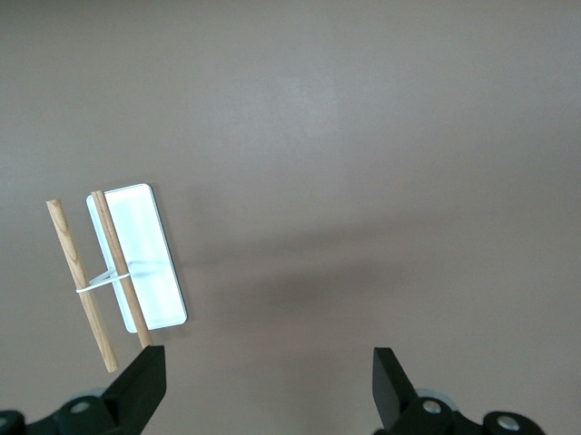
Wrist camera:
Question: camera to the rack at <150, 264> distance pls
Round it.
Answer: 0.58 metres

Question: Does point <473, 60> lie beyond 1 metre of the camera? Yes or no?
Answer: no

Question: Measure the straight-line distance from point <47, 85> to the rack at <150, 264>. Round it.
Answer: 0.32 metres

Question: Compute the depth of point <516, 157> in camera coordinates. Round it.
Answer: 0.53 metres

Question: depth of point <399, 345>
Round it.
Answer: 0.59 metres

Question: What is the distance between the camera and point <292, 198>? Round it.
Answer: 0.55 metres

